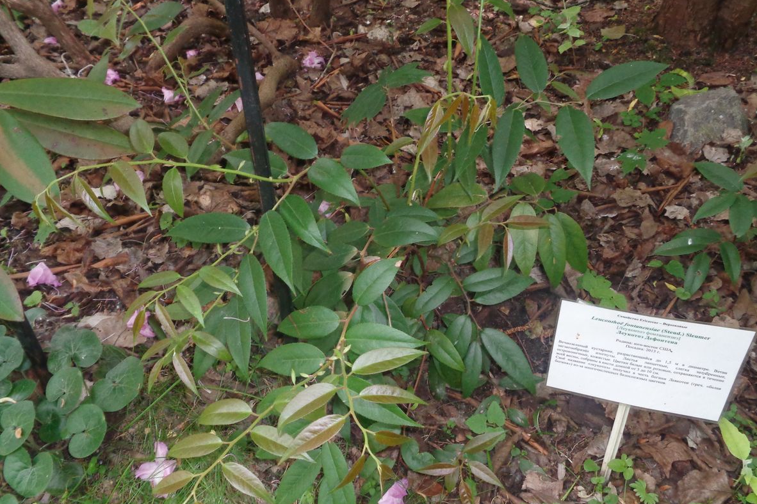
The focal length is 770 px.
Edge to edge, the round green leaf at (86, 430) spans 6.2 cm.
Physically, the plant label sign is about 19.2 cm in length.
